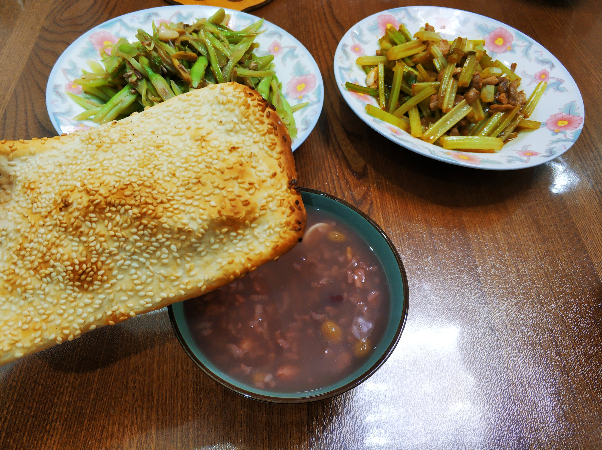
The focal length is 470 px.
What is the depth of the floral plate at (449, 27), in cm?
42.2
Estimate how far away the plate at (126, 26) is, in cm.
39.0
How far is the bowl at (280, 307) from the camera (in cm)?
27.3
